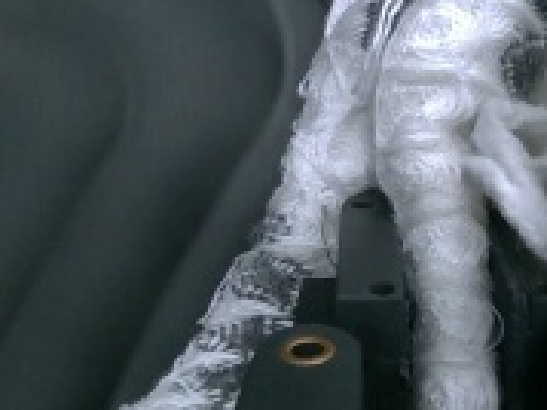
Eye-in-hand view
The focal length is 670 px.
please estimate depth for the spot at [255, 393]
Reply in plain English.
From where the picture was taken, the spot at [255, 393] is about 65mm away.
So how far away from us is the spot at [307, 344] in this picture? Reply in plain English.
The estimated depth of the spot at [307, 344] from the camera is 72mm.
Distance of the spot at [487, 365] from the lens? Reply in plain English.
Along the camera's viewing axis, the spot at [487, 365] is 80mm out.
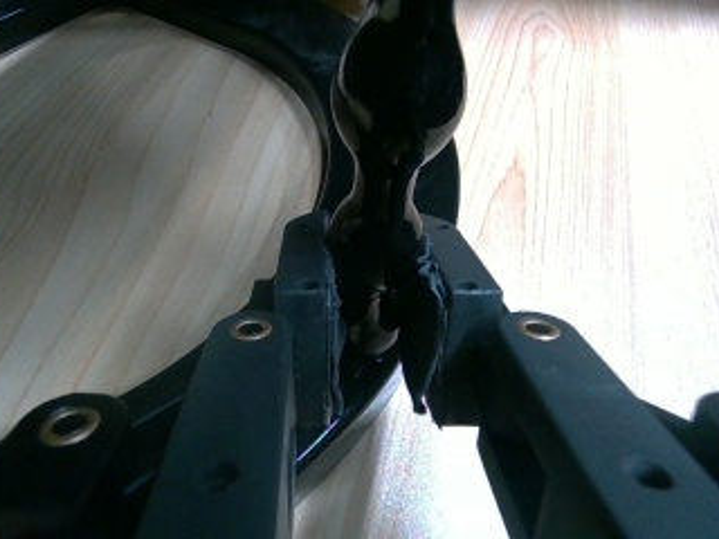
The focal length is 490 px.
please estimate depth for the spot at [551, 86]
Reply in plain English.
From where the picture was taken, the spot at [551, 86] is about 206mm away.
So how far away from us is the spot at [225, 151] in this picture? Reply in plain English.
The estimated depth of the spot at [225, 151] from the camera is 169mm.
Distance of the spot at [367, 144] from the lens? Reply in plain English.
Along the camera's viewing axis, the spot at [367, 144] is 75mm out.
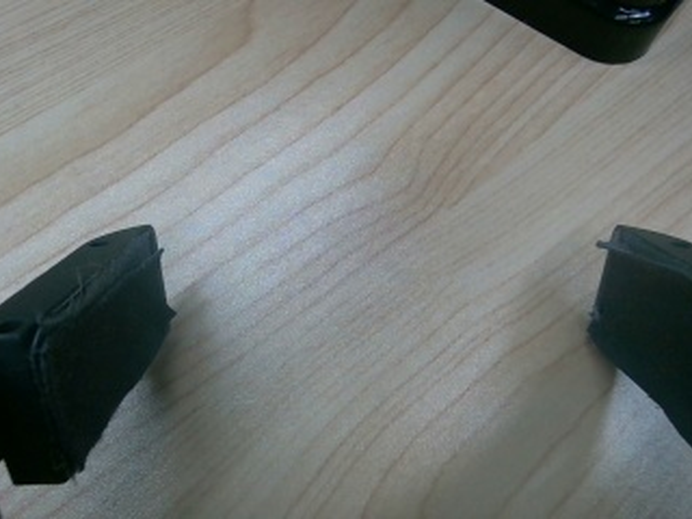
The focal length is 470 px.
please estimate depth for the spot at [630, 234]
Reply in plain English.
From where the picture was taken, the spot at [630, 234] is about 81mm away.
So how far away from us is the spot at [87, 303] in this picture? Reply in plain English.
The estimated depth of the spot at [87, 303] from the camera is 64mm.
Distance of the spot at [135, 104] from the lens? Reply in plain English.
Along the camera's viewing axis, the spot at [135, 104] is 120mm out.
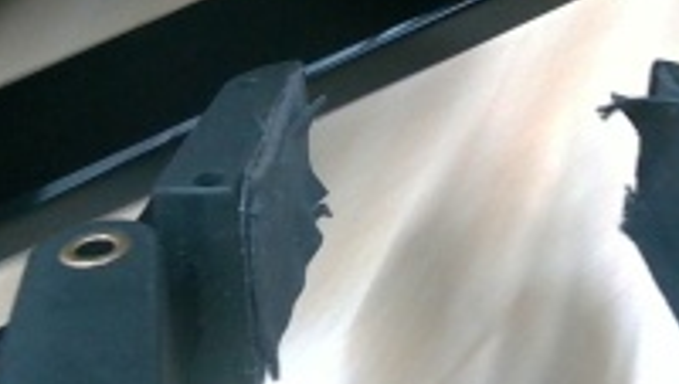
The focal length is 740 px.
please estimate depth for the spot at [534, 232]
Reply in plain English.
From where the picture was taken, the spot at [534, 232] is about 124mm away.
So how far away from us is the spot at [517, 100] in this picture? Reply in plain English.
The estimated depth of the spot at [517, 100] from the camera is 136mm.
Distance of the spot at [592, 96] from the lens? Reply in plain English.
Along the camera's viewing axis, the spot at [592, 96] is 133mm out.
